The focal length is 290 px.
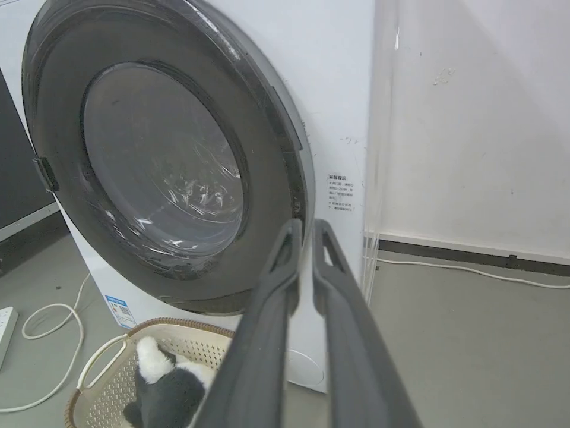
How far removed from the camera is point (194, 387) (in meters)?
0.509

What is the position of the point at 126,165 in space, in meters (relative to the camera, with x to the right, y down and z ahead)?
(-0.276, -0.085, 0.517)

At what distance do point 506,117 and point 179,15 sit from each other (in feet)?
2.466

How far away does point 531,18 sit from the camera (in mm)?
566

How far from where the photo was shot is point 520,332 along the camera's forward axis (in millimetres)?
663

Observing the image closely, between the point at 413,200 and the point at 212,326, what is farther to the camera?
the point at 413,200

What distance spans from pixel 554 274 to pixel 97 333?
129.6 cm

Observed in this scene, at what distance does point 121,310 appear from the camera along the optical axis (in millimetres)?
713

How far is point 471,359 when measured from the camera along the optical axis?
2.045ft

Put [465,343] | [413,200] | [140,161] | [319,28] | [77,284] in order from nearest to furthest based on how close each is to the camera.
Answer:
[319,28] → [140,161] → [465,343] → [413,200] → [77,284]

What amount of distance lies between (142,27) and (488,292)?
0.961 metres

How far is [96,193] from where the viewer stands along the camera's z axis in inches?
20.42

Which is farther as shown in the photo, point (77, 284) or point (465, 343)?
point (77, 284)

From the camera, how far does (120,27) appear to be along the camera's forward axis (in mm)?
326

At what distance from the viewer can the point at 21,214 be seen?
106.4 centimetres

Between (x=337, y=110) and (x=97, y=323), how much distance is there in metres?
0.874

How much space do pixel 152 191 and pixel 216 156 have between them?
6.79 inches

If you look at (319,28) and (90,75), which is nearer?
(319,28)

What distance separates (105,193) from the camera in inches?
20.81

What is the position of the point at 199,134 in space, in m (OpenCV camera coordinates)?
(-0.125, -0.117, 0.431)

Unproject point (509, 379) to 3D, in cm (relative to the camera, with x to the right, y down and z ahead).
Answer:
(47.0, 34.8, 57.4)

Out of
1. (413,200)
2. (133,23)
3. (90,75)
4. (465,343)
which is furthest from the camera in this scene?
(413,200)

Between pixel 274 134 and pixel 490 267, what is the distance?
34.72 inches
